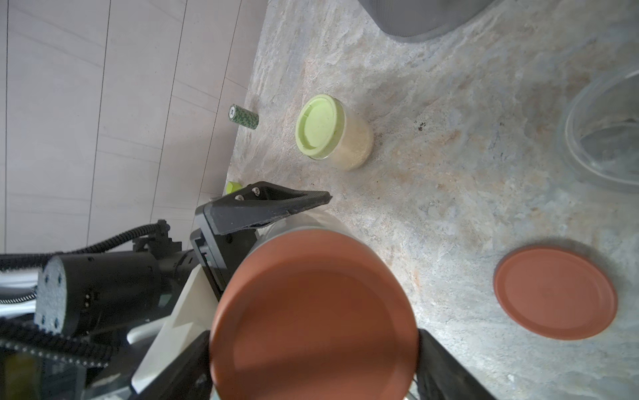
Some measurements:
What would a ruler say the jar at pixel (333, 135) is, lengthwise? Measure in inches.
4.9

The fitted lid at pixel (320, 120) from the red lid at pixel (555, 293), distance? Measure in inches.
12.5

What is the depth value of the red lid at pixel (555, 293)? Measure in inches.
8.7

